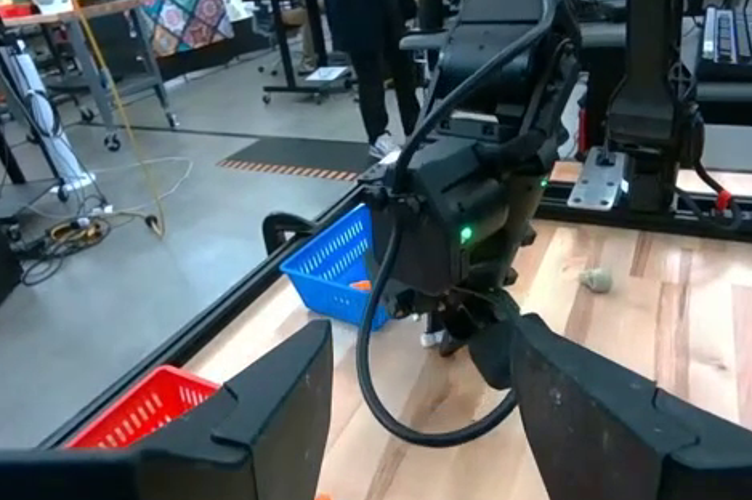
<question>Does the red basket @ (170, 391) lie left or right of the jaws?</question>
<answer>left</answer>
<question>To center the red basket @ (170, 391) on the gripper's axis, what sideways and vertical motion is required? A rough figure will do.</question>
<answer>left: 17 centimetres, then down: 19 centimetres</answer>
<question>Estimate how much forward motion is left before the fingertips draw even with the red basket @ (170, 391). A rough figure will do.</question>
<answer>25 centimetres</answer>
